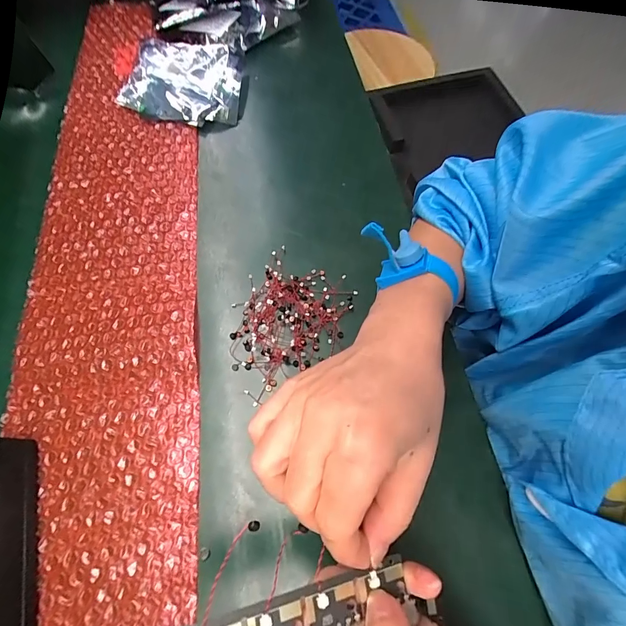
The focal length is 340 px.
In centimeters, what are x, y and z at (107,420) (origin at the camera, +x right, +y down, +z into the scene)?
(-14.7, 7.7, 24.7)

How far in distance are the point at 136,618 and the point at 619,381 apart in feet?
0.936

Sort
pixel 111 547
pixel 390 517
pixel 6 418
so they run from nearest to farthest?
pixel 390 517 → pixel 111 547 → pixel 6 418

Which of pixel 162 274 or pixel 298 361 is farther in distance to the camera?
pixel 162 274

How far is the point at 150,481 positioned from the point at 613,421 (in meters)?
0.259

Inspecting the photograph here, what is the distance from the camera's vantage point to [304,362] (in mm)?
264

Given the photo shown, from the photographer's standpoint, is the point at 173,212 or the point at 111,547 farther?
the point at 173,212

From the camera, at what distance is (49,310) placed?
280 mm

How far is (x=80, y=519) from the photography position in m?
0.224

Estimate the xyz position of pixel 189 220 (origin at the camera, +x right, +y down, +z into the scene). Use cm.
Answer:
(-11.3, -8.5, 31.6)

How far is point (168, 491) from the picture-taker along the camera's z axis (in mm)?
230

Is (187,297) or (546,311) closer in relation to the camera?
(546,311)

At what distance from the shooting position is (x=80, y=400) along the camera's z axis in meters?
0.254

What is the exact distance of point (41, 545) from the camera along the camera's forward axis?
0.719ft

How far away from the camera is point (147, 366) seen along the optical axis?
0.850ft

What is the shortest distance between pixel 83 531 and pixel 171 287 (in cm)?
17.8

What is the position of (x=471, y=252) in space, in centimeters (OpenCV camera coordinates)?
(9.9, -3.8, 21.5)

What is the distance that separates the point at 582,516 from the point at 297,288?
0.217m

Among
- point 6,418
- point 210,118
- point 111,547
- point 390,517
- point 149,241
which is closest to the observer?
point 390,517

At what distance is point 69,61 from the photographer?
1.283 feet

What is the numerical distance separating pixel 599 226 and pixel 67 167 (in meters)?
0.430

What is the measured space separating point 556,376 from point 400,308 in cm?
9.3

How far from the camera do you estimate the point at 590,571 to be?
0.505 ft
